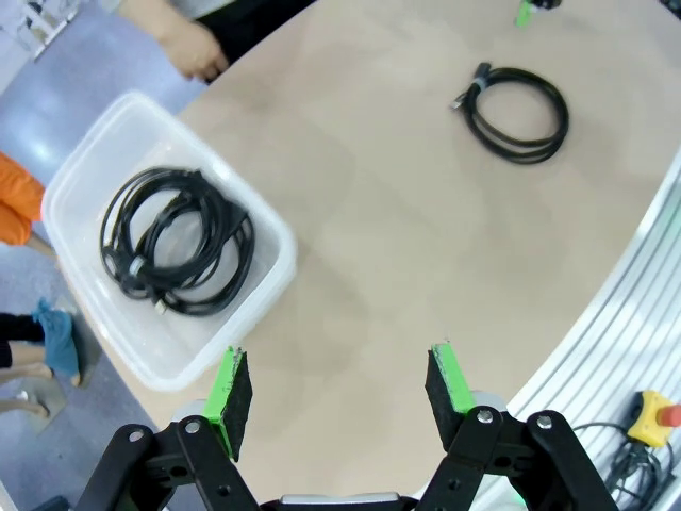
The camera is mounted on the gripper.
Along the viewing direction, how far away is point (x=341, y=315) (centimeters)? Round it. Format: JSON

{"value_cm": 44}

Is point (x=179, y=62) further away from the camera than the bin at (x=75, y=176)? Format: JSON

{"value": true}

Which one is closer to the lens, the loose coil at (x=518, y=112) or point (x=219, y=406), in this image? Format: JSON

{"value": "point (x=219, y=406)"}

